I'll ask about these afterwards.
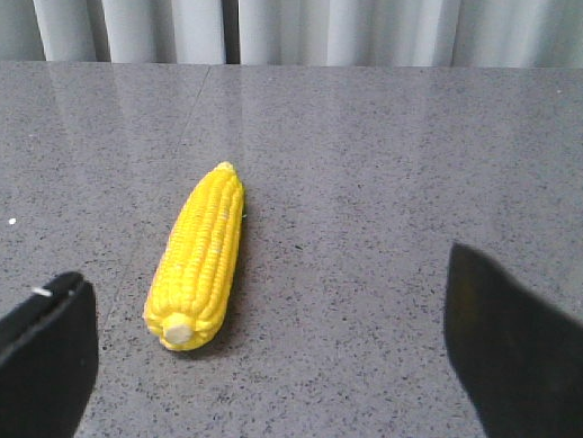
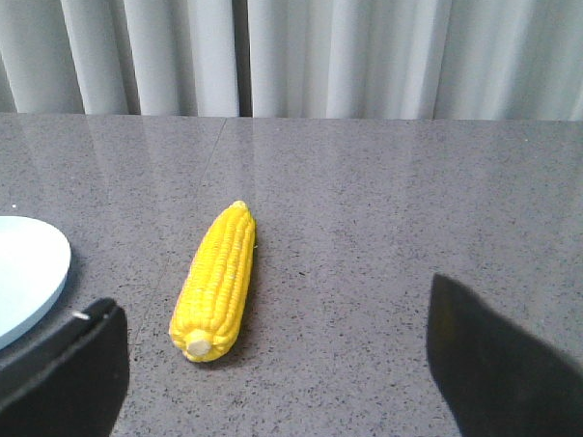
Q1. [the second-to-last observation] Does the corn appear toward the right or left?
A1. left

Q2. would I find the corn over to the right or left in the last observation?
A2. left

